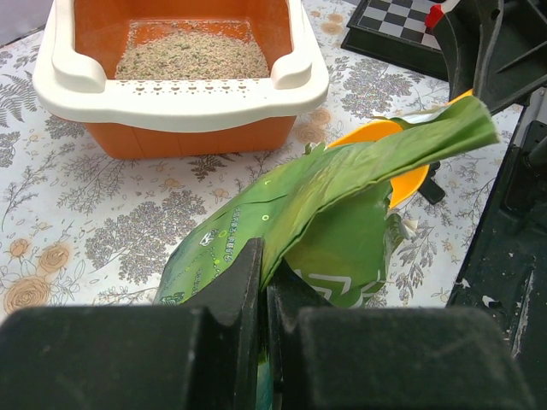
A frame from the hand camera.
I want to know how far the point at (x=42, y=163) is from the camera. From the look of it, the point at (x=42, y=163) is 39.5 cm from the camera.
Is the point at (x=506, y=121) farther from the camera than the point at (x=509, y=44), or is it the other way around? In terms of distance to the camera, between the point at (x=506, y=121) and the point at (x=509, y=44) the larger belongs to the point at (x=506, y=121).
Straight-line distance, the point at (x=42, y=163) to the point at (x=509, y=44)? The actual distance between the point at (x=42, y=163) and the point at (x=509, y=44) is close to 47.8 cm.
By what amount is the point at (x=373, y=57) deeper than the point at (x=373, y=198)? The point at (x=373, y=57) is more remote from the camera than the point at (x=373, y=198) by 40.8 cm.
What's the depth of the point at (x=266, y=55) in this frame? The scene depth at the point at (x=266, y=55) is 51.1 cm.
How far off is the point at (x=105, y=228) from whoever took this picture? In this image, the depth of the point at (x=105, y=228) is roughly 35.5 cm.
How far is the point at (x=105, y=228) away from the point at (x=373, y=198)? Straight-line distance, the point at (x=105, y=228) to the point at (x=373, y=198): 29.8 cm.
